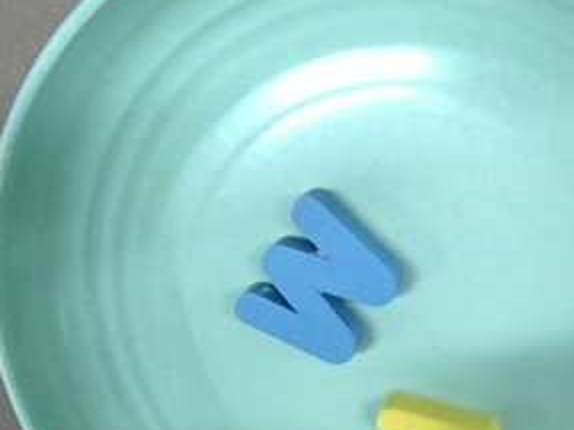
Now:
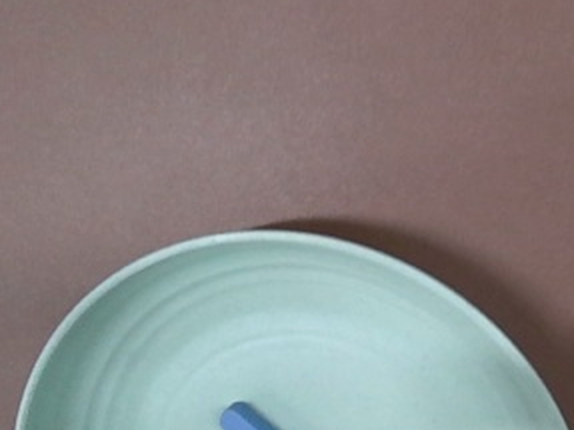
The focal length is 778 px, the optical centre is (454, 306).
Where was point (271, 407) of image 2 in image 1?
[367, 197]
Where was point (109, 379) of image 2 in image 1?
[126, 142]
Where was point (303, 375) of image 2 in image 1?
[420, 151]
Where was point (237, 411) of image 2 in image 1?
[317, 200]
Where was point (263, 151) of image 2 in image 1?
out of view
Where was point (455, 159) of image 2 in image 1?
out of view
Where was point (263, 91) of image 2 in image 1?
out of view
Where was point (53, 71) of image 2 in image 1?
out of view
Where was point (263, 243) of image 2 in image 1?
out of view
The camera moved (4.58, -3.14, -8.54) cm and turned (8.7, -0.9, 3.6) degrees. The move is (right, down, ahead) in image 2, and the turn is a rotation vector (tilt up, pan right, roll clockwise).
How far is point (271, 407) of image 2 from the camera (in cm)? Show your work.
In image 1: (367, 197)
Lens distortion: small
Without the rotation = (367, 197) rotated by (-8.7, 0.9, -3.6) degrees = (377, 321)
Shift in x = 377 - 271 = 106 px
Pixels from centre = 377 - 454 = -77 px
Depth = (focal length · move right - pixels from centre · move ahead) / shift = (778 · 4.58 - (-77) · (-8.54)) / 106 = (3563.24 - 657.58) / 106 = 2905.66 / 106 = 27.4 cm
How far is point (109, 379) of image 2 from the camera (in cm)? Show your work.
In image 1: (126, 142)
Lens distortion: small
Without the rotation = (126, 142) rotated by (-8.7, 0.9, -3.6) degrees = (140, 283)
Shift in y = 283 - 379 = -96 px
Pixels from centre = 283 - 306 = -23 px
Depth = (focal length · move down - pixels from centre · move ahead) / shift = (778 · (-3.14) - (-23) · (-8.54)) / (-96) = (-2442.92 - 196.42) / (-96) = -2639.34 / (-96) = 27.5 cm
